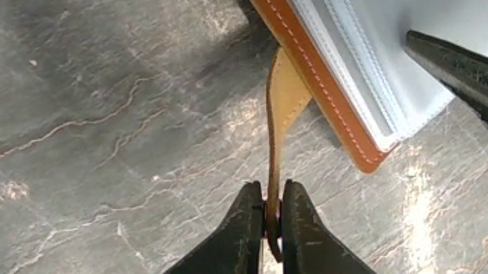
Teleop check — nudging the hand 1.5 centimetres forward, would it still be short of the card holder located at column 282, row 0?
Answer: yes
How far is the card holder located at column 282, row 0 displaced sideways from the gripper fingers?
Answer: right 0.3 centimetres
